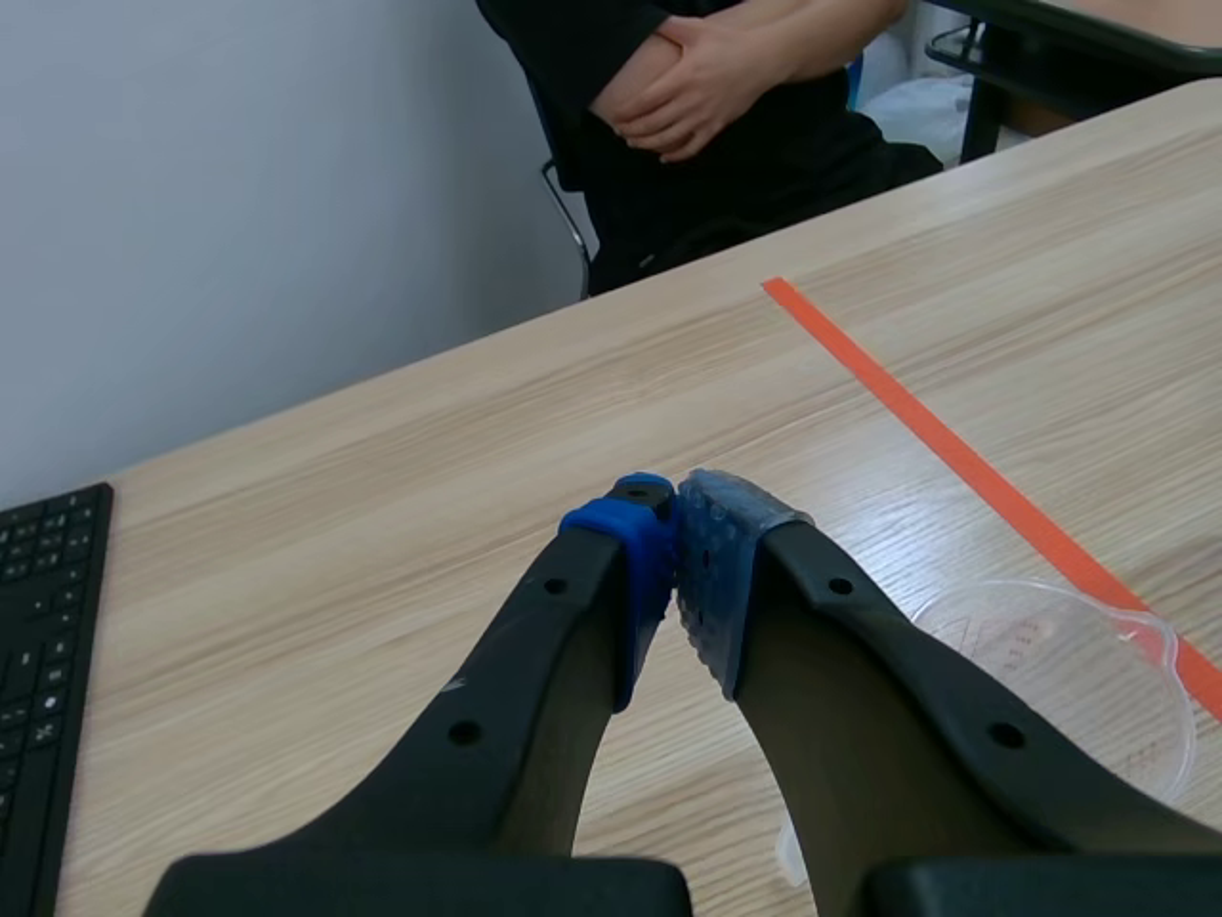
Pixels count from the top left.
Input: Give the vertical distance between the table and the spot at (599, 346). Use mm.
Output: 0 millimeters
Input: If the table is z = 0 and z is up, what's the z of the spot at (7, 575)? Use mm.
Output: 17 millimeters
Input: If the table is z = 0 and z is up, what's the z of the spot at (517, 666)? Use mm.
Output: 292 millimeters
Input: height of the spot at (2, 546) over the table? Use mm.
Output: 18 millimeters
